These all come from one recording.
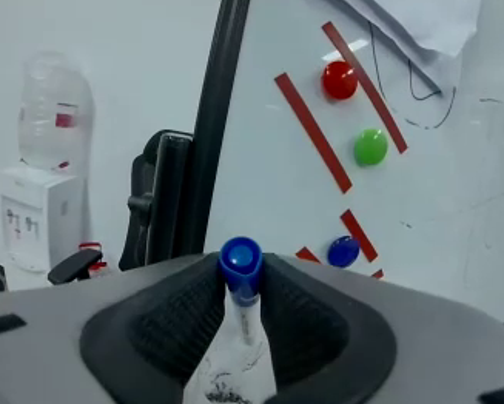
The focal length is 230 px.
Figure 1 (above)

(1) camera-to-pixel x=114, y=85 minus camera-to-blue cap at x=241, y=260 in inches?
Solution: about 31.6 in
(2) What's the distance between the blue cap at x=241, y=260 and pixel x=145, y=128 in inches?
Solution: about 42.1 in
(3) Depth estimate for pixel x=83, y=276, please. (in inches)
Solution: about 29.5 in
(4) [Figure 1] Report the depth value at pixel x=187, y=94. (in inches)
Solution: about 38.3 in
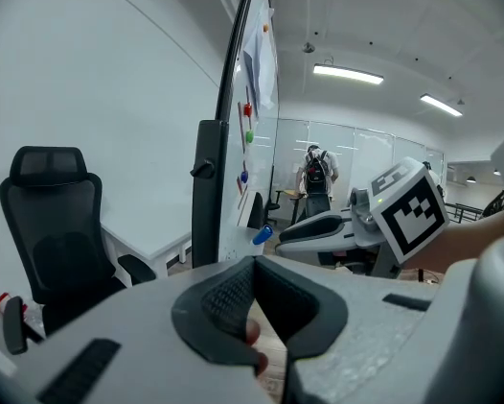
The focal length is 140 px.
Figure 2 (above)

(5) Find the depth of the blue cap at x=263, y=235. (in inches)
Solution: about 8.7 in
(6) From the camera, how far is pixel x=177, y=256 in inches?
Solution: about 60.9 in
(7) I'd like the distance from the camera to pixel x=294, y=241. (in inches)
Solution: about 7.2 in
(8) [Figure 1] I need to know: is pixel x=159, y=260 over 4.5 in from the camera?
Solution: yes
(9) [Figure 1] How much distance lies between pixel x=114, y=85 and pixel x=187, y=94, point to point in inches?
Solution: about 14.6 in
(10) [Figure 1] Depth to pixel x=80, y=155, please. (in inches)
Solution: about 37.4 in
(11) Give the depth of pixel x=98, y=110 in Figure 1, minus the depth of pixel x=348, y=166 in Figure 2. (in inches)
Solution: -76.6 in
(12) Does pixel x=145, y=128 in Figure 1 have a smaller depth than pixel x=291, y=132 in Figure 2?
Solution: yes
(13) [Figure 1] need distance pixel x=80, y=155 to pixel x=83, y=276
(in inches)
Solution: about 22.5 in
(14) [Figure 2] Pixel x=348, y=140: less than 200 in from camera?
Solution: yes
